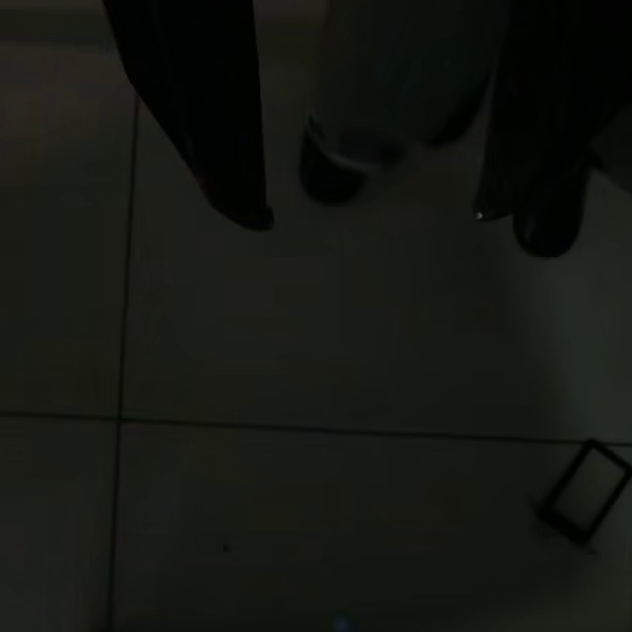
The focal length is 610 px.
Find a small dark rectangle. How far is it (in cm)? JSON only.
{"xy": [578, 530], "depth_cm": 68.9}
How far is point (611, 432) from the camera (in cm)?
68.6
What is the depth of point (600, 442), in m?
0.685
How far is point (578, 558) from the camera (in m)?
0.690
